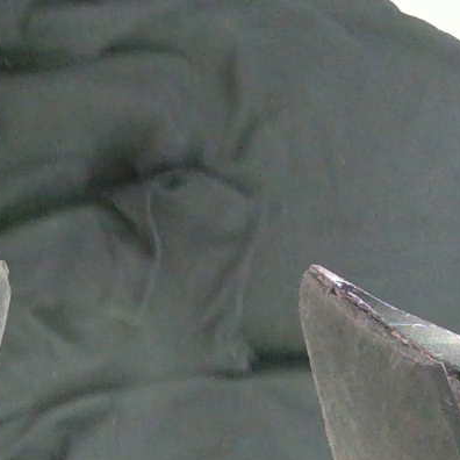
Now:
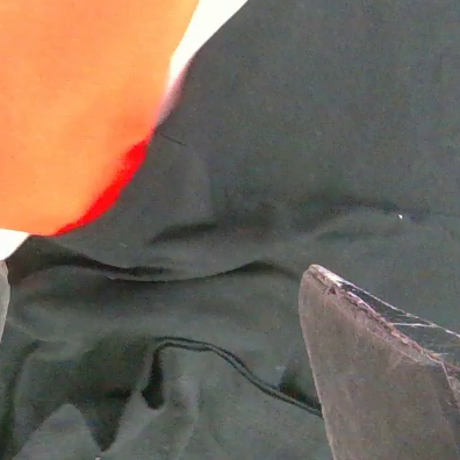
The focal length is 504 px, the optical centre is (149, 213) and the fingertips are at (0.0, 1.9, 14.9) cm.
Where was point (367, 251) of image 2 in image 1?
[247, 24]
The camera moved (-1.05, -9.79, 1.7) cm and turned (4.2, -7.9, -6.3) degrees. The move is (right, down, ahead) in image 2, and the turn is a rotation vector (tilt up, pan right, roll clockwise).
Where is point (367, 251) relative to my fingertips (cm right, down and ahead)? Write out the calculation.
In image 1: (247, 24)
Lens distortion: small
Corrected for the turn = (247, 24) rotated by (-4.2, 7.9, 6.3) degrees = (337, 74)
Disparity in y = 74 − 251 = -177 px
Pixels from centre = 74 − 213 = -139 px
Depth = (focal length × move down − pixels from centre × move ahead) / disparity = (504 × (-9.79) − (-139) × 1.7) / (-177) = (-4934.16 − (-236.3)) / (-177) = -4697.86 / (-177) = 26.5 cm
Right of the camera = (x − centre x) × depth / focal length = (367 − 149) × 26.5 / 504 = 11.5 cm
Down from the camera = (y − centre y) × depth / focal length = (251 − 213) × 26.5 / 504 = 2.0 cm
From the fingertips = (right, down, depth) − fingertips = (11.5, 2.0, 26.5) − (0.0, 1.9, 14.9) = (11.5, 0.1, 11.6) cm
Would closing now pinch that exact spot? no
